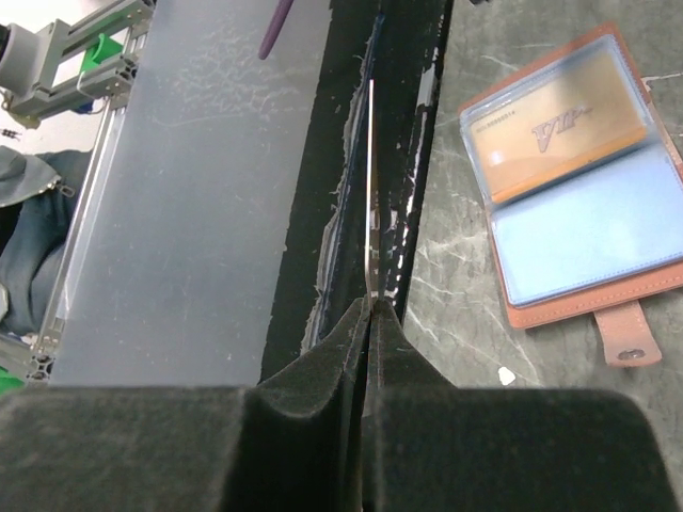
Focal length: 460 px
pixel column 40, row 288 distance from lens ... 89.5 cm
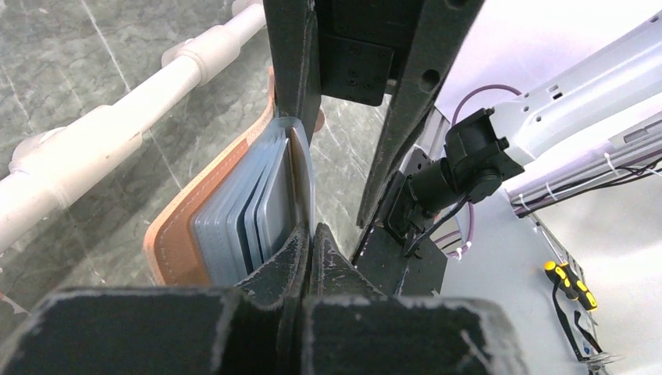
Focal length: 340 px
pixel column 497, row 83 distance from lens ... 62.5 cm
